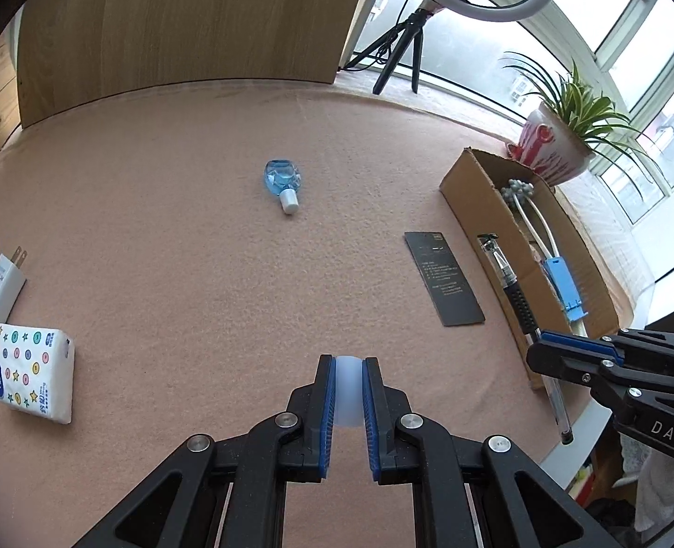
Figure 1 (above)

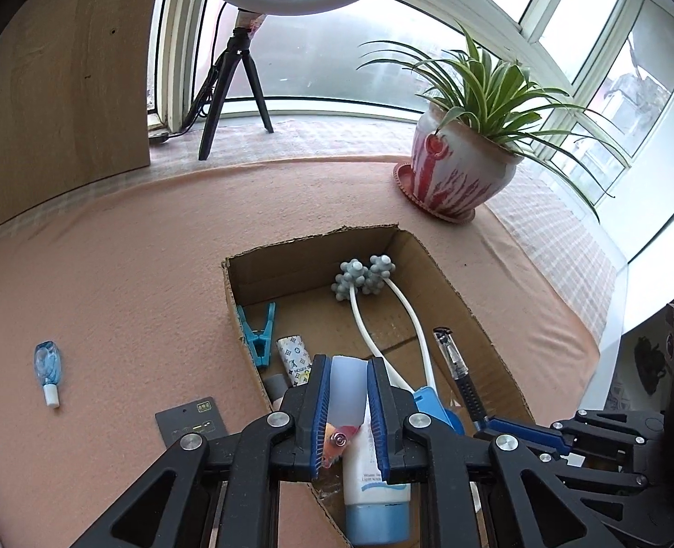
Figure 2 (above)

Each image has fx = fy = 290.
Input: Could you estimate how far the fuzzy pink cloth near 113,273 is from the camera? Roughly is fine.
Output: approximately 0.22 m
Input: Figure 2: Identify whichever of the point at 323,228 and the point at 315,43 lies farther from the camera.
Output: the point at 315,43
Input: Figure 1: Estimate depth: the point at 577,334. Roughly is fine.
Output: approximately 0.23 m
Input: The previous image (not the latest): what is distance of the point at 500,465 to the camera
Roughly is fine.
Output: approximately 0.05 m
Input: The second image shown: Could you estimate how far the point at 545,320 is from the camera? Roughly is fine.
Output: approximately 0.34 m
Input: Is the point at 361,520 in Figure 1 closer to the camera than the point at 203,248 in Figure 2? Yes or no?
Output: yes
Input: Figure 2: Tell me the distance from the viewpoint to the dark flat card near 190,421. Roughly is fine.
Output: approximately 0.17 m
